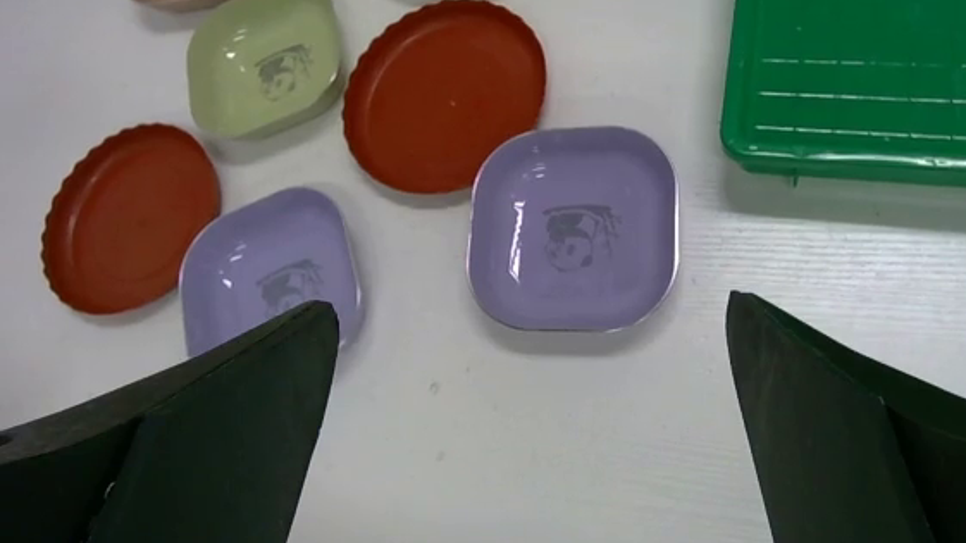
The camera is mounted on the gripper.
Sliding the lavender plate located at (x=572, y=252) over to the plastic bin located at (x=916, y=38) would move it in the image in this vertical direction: up.
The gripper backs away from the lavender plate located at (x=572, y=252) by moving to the left.
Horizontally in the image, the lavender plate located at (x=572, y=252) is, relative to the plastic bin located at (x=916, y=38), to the left.
